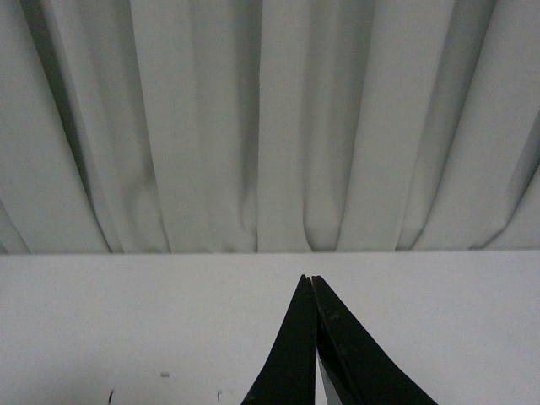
Input: So which is further, the point at [288, 227] or the point at [440, 371]?
Output: the point at [288, 227]
Input: How far do you reckon the point at [420, 305] is from the point at [309, 363] (centimeters)?
Output: 44.0 cm
Input: Depth estimate for the point at [489, 218], please. Report lengths in centimeters.
Output: 49.4 cm
Input: Between the point at [440, 371] and the point at [9, 290], how far is it (centimeters)?
Output: 57.1 cm
Input: the depth at the point at [309, 363] (centimeters)?
Output: 6.7 cm
Input: Distance, the point at [288, 160] to the point at [288, 227] (centimeters)?
Output: 11.5 cm
